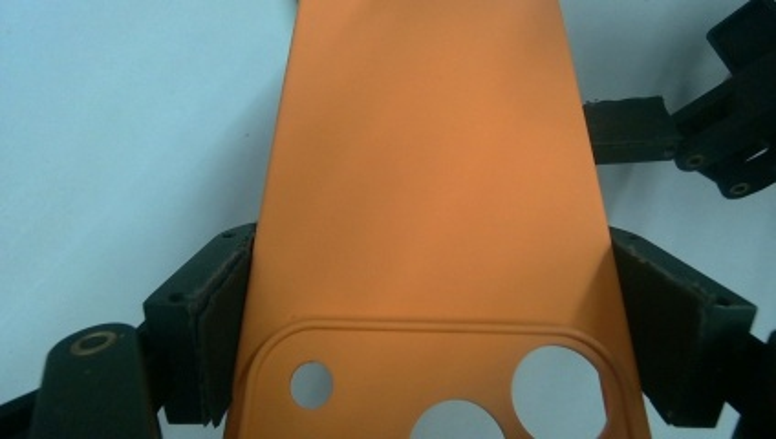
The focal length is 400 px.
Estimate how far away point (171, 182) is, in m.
0.166
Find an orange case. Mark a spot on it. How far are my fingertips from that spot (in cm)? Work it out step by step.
Where the fingertips would meet: at (421, 246), depth ≈ 11.4 cm
Orange case: at (432, 269), depth ≈ 7.3 cm
Ahead = object depth - fingertip depth = 7.3 - 11.4 = -4.1 cm
Right of the fingertips ≈ -0.1 cm
Down from the fingertips ≈ 0.2 cm
Distance = √(ahead² + right² + down²) = √((-4.1)² + (-0.1)² + 0.2²) = 4.1 cm
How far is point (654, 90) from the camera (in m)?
0.200
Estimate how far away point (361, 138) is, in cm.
8.3
